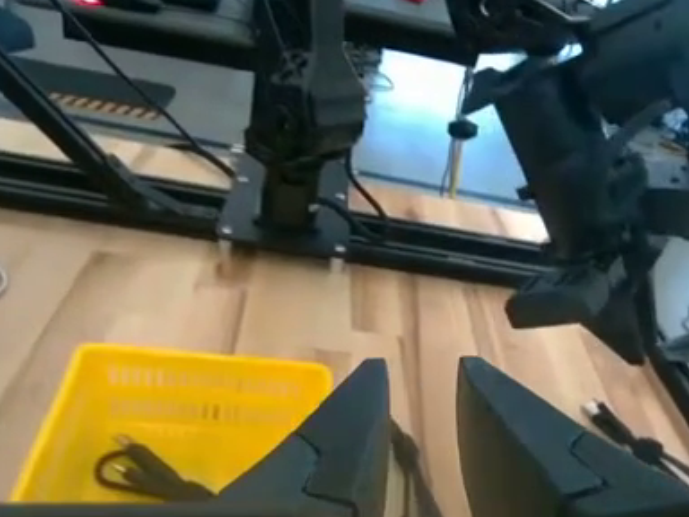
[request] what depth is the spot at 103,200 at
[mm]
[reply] About 563 mm from the camera.
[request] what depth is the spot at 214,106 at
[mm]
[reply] About 3086 mm from the camera.
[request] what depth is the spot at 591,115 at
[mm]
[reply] About 336 mm from the camera.
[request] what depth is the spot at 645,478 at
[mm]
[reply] About 61 mm from the camera.
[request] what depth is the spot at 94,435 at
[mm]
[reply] About 355 mm from the camera.
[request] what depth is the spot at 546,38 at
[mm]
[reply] About 326 mm from the camera.
